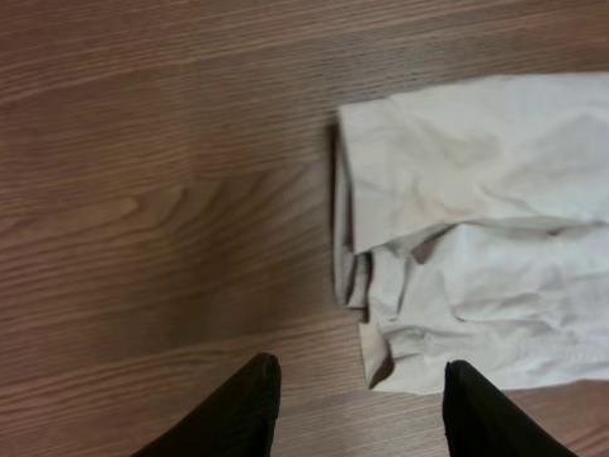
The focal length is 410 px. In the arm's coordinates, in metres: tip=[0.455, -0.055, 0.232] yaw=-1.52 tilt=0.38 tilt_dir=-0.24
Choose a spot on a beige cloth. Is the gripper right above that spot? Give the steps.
Beige cloth: at (553, 196)
Where the gripper would land: (328, 244)
Error right in the image ≈ 0.178 m
Error up in the image ≈ 0.041 m
Image right, in the arm's axes = (cos(yaw), sin(yaw)) = (cos(-1.52), sin(-1.52)) = (0.051, -0.999)
Image up, in the arm's axes = (-sin(yaw), cos(yaw)) = (0.999, 0.051)
Move = error right × image right + error up × image up = 0.178 × (0.051, -0.999) + 0.041 × (0.999, 0.051) = (0.050, -0.176) m
Target = tip + move = (0.455, -0.055) + (0.050, -0.176) = (0.505, -0.231) m
Length of the move = √(0.050² + (-0.176)²) = 0.183 m
Lined up (within 0.02 m)? 0.183 ≥ 0.02, so no
